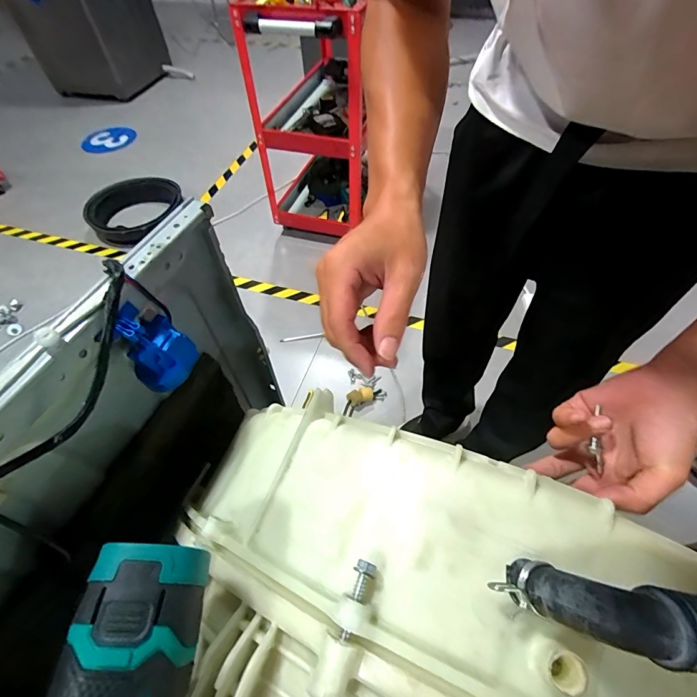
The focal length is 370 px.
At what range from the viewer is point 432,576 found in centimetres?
18.8

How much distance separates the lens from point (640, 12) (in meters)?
0.19

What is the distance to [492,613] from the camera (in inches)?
7.00

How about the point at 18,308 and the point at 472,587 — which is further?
the point at 18,308

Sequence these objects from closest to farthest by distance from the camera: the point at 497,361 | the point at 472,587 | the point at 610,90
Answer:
the point at 472,587 → the point at 610,90 → the point at 497,361

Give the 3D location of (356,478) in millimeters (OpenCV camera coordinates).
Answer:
(5, 79, 228)

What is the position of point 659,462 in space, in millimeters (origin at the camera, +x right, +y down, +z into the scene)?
(214, 79, 258)

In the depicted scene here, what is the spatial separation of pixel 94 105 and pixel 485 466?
2763mm

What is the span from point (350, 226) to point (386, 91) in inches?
40.63

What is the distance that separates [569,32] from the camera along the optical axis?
8.78 inches

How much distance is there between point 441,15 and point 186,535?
465 mm

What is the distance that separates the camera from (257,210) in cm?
158.6

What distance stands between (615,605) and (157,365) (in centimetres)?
28.2

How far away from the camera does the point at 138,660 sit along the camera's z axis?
0.485 feet

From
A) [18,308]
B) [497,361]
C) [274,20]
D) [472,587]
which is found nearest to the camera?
[472,587]

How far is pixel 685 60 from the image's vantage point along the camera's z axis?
0.671 feet

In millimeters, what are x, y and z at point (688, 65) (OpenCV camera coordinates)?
(186, -155, 208)

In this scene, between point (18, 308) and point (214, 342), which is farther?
point (18, 308)

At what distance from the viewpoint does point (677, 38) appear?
19.4 cm

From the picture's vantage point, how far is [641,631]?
0.447ft

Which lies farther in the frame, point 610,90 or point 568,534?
point 610,90

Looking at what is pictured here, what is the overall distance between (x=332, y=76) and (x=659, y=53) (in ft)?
5.02

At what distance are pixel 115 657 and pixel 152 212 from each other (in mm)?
1632
